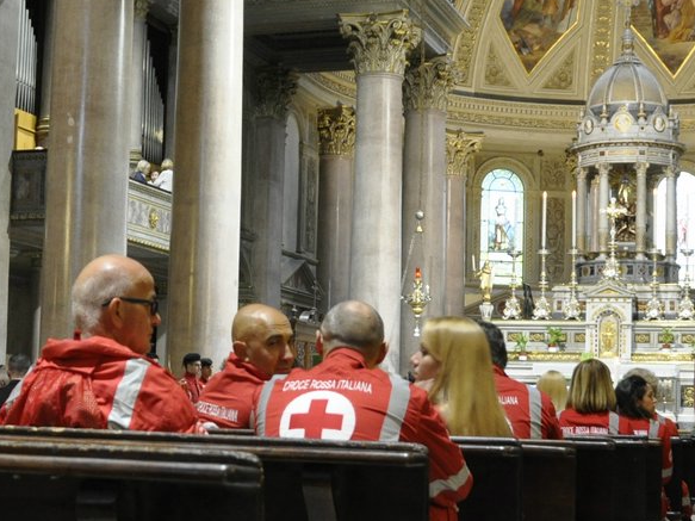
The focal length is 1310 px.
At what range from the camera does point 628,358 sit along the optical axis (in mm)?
25006

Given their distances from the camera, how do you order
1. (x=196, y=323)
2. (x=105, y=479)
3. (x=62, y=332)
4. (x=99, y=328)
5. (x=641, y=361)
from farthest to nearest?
(x=641, y=361) → (x=196, y=323) → (x=62, y=332) → (x=99, y=328) → (x=105, y=479)

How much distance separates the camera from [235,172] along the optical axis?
14716 mm

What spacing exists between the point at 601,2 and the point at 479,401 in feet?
88.5

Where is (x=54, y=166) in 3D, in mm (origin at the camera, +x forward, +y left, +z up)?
(11998, 2721, 880)

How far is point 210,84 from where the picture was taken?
14.6 meters

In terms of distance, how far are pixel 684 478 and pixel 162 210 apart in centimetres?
952

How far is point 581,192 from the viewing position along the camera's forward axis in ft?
93.2

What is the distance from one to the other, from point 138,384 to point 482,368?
199cm

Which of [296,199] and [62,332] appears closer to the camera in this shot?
[62,332]

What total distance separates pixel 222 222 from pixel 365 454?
447 inches

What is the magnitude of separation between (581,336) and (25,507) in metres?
23.5

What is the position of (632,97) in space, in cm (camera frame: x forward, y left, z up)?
(2760, -563, 325)

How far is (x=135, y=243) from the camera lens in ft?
61.1

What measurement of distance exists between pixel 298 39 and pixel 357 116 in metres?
2.50

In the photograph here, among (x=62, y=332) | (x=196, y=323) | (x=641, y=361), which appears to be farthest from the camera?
(x=641, y=361)

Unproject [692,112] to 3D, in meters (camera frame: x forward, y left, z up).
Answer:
(31.31, -7.69, 3.32)

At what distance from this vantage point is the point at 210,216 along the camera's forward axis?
566 inches

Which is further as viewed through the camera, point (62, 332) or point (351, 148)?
point (351, 148)

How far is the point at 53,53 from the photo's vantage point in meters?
12.5

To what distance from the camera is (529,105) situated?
31.3 meters

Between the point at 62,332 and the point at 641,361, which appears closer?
the point at 62,332

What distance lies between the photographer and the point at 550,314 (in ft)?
85.6
